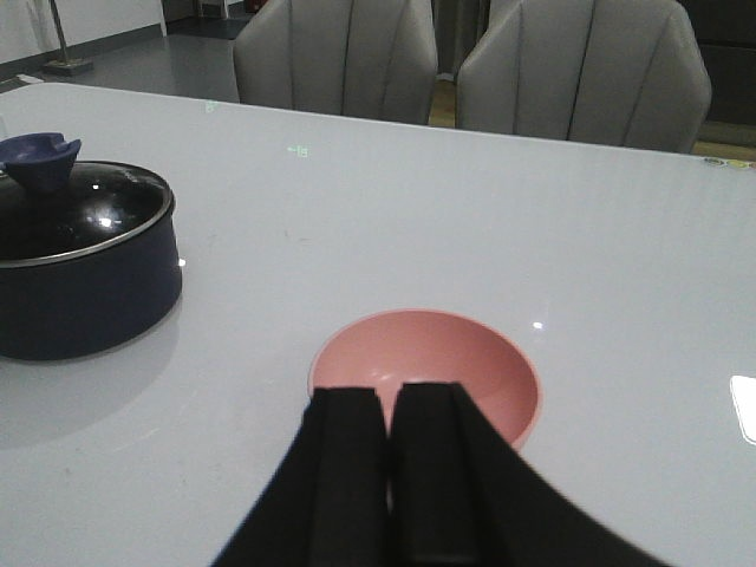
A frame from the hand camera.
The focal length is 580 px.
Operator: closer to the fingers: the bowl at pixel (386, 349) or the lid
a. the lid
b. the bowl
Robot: b
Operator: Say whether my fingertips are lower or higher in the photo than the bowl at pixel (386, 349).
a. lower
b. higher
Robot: a
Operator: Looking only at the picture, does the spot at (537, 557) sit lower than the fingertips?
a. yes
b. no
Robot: a
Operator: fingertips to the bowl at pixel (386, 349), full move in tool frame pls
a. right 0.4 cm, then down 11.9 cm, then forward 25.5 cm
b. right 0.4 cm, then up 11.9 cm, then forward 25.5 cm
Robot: a
